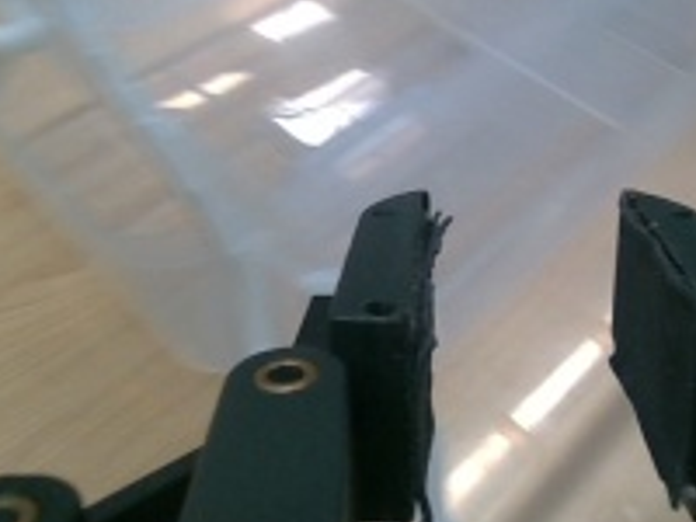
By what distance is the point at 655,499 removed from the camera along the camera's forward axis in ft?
0.82

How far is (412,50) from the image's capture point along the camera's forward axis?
387 millimetres

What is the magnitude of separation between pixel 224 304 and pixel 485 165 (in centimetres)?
12.9

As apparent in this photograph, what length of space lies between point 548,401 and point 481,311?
4.4 cm

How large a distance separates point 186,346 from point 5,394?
0.06 metres

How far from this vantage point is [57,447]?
0.919ft

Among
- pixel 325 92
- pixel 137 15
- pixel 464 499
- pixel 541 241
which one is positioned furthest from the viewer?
pixel 137 15

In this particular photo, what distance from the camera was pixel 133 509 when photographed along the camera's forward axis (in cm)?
7.0

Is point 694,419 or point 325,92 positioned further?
point 325,92

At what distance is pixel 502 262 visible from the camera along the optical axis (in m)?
0.31

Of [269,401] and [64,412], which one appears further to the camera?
[64,412]

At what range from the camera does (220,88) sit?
0.38 m

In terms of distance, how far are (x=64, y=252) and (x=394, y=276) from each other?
27.4 centimetres

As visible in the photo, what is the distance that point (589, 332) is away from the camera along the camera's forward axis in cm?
28.7

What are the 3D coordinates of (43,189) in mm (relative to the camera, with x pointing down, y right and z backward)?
(-32, -132, -348)

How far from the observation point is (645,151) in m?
0.34

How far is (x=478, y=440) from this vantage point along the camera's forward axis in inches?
10.58

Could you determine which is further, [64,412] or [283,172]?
[283,172]

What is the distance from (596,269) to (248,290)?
0.465ft

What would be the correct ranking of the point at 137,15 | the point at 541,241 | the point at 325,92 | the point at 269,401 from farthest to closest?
the point at 137,15 → the point at 325,92 → the point at 541,241 → the point at 269,401

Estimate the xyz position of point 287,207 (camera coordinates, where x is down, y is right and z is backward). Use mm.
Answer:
(-24, -25, -334)

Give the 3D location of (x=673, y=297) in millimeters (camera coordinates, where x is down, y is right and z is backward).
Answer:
(4, 36, -80)
